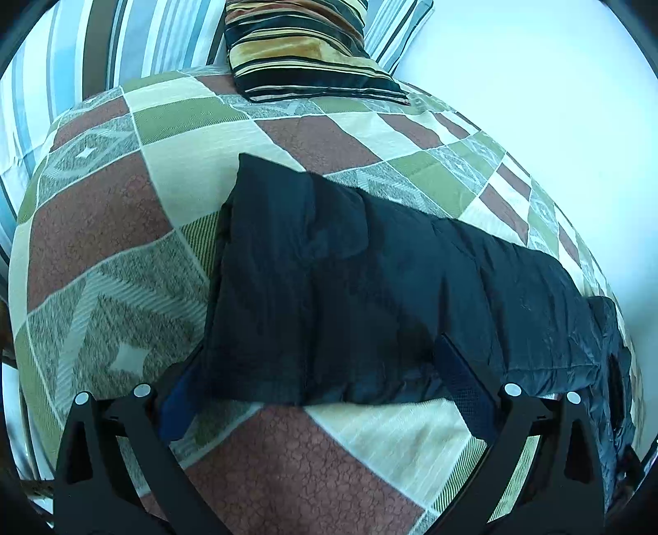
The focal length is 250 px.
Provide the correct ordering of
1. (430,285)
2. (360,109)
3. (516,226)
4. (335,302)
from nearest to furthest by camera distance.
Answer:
(335,302) < (430,285) < (516,226) < (360,109)

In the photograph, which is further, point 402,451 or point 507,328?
point 507,328

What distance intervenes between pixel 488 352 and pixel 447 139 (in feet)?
1.371

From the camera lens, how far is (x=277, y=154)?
19.5 cm

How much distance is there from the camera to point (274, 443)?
0.274ft

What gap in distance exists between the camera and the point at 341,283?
0.403 feet

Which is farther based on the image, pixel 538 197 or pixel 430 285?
pixel 538 197

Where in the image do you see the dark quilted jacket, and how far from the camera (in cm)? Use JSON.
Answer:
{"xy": [370, 296], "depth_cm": 12.4}

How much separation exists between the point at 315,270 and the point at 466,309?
9.8cm

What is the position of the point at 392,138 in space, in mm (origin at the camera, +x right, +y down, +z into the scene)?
(85, -172, 303)

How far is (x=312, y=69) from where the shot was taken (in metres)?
0.287

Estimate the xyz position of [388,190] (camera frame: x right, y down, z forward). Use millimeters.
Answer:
(54, -69, 219)

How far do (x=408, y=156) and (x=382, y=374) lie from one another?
0.270 meters

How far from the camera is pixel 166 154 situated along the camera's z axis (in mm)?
151

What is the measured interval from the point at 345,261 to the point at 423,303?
0.161ft

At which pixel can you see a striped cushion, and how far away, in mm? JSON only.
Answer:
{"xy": [304, 49], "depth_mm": 266}

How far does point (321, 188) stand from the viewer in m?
0.148

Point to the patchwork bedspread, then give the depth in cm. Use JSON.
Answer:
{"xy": [123, 230], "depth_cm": 10.5}

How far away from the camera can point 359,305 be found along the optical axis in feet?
0.392

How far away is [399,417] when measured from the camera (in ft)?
0.352
